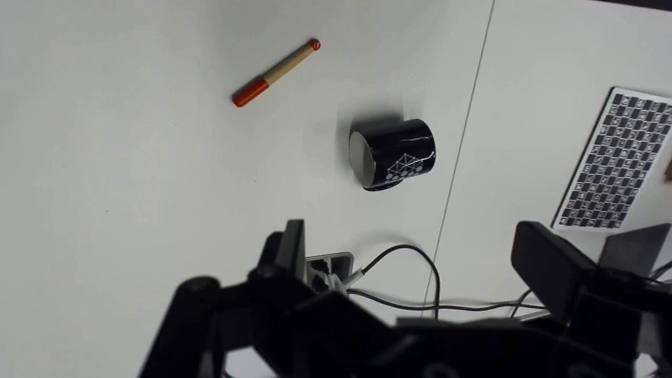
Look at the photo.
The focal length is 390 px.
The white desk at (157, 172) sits 49 centimetres from the camera.
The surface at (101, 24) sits 41 centimetres from the camera.
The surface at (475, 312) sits 84 centimetres from the camera.
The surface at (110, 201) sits 48 centimetres from the camera.
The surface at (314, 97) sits 52 centimetres from the camera.
